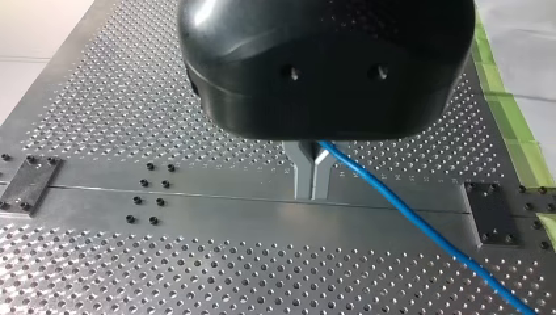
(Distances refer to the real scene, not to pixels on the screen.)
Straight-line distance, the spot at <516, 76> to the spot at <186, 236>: 654mm.
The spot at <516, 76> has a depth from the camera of 740mm.
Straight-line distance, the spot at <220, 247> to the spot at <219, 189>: 91mm.
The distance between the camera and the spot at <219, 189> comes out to 552mm.
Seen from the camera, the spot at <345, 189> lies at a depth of 556mm.
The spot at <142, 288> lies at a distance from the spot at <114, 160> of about 212mm.
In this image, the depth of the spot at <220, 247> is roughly 493mm.
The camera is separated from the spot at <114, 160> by 583mm.
